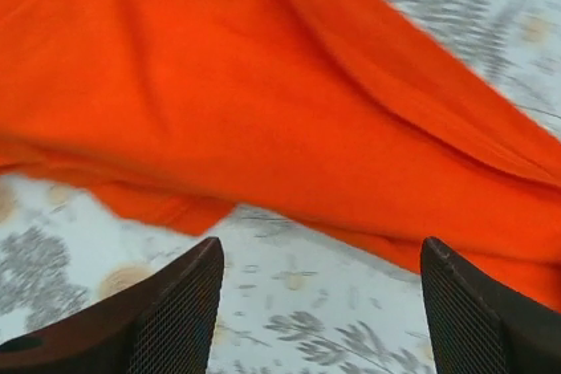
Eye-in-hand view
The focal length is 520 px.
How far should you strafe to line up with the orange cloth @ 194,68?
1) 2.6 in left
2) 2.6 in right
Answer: 1
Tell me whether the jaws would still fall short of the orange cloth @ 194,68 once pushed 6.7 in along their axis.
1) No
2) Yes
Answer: 1
